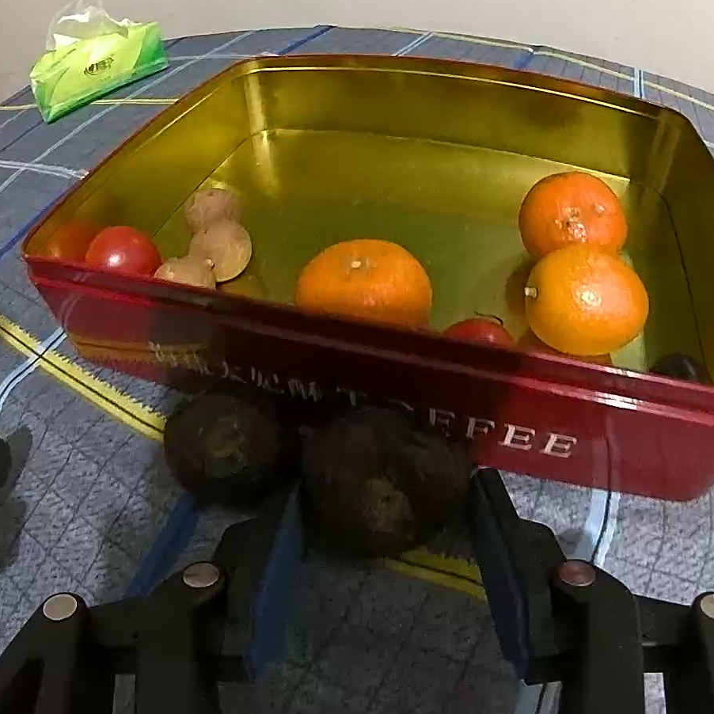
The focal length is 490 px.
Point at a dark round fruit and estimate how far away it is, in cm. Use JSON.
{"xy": [382, 485], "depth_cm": 10.2}
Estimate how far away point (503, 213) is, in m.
0.207
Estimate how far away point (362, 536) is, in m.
0.102
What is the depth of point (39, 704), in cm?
4.0
